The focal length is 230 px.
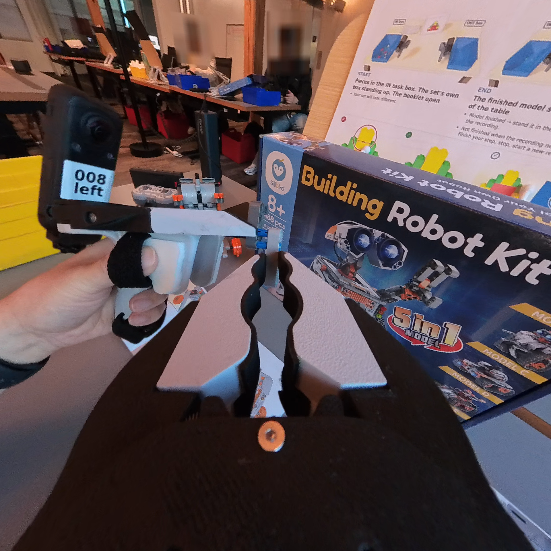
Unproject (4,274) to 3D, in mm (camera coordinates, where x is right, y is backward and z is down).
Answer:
(-428, -364, -2)

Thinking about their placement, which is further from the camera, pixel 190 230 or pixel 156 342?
pixel 190 230

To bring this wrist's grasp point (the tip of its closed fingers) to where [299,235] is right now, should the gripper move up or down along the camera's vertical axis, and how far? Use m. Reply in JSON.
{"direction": "up", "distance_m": 0.035}

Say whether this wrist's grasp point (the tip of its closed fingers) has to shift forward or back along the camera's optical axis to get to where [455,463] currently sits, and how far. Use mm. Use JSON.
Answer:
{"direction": "back", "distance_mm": 104}

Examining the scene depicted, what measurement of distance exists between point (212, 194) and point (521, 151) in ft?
1.296

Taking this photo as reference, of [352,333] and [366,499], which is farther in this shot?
[352,333]

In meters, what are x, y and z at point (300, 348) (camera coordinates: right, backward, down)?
(0.008, -0.075, 0.024)

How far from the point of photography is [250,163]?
2.986m

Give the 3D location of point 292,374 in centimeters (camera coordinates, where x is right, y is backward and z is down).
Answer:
(0.5, -7.6, 3.3)

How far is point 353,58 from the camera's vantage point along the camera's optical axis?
0.948 ft

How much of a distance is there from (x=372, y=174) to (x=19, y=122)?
162.26 inches

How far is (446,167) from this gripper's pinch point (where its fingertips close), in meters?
0.241

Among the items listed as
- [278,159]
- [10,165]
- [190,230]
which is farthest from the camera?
[10,165]

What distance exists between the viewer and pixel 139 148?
2779mm

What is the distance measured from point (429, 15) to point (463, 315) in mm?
304

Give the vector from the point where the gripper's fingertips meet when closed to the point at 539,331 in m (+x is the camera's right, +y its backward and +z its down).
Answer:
(0.180, -0.003, 0.051)

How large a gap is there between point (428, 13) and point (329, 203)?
8.82 inches

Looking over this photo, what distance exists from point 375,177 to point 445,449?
18.7 centimetres

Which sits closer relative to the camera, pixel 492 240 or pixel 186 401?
pixel 186 401

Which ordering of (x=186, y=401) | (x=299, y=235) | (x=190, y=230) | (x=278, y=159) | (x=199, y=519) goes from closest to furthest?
(x=199, y=519) → (x=186, y=401) → (x=190, y=230) → (x=278, y=159) → (x=299, y=235)

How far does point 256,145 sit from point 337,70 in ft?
9.805

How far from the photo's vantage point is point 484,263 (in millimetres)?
162

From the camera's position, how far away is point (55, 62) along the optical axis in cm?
418.6

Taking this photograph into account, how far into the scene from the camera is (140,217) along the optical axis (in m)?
0.142

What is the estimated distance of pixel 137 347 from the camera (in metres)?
0.292

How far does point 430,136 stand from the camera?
25.7cm

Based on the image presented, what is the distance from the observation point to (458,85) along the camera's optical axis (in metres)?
0.236
